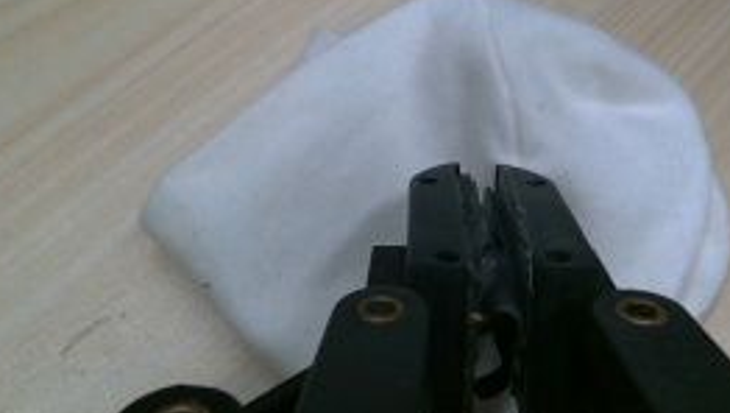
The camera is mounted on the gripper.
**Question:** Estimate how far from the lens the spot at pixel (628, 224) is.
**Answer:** 9.5 cm

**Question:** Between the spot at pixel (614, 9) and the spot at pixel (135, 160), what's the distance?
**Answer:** 11.8 cm

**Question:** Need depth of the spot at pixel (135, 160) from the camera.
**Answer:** 13.0 cm

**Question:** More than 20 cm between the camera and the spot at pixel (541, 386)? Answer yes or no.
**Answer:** no

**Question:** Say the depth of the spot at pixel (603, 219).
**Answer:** 9.5 cm

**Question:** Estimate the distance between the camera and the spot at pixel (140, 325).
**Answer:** 11.5 cm

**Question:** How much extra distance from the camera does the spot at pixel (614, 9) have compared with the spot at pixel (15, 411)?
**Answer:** 3.6 cm

